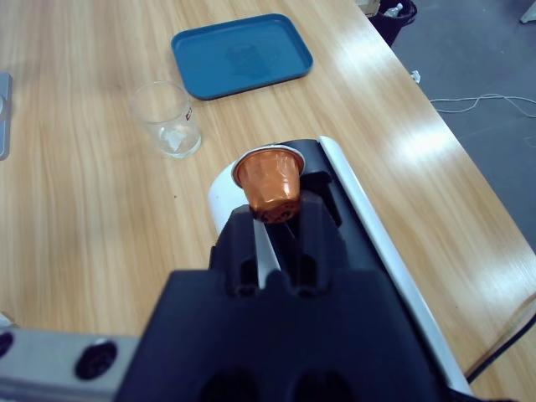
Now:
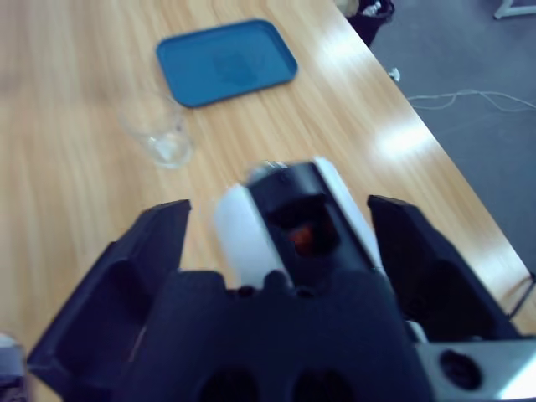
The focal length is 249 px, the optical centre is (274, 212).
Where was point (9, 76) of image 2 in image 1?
[28, 65]
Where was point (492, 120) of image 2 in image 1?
[516, 126]
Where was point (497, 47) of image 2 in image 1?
[523, 52]
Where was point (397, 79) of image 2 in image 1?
[417, 81]
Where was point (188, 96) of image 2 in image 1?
[200, 89]
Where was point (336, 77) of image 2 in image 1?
[352, 72]
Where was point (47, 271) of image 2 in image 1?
[52, 256]
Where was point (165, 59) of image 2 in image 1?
[180, 52]
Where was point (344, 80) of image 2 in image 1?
[362, 77]
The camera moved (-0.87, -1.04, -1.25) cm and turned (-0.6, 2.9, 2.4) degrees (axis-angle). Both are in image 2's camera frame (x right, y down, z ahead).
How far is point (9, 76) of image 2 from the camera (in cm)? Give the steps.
Match in image 1: (28, 65)
Lens distortion: too large to triangulate
Estimated depth ~ 43.0 cm
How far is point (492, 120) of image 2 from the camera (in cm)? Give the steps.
Match in image 1: (516, 126)
Lens distortion: too large to triangulate
Estimated depth ~ 154.7 cm
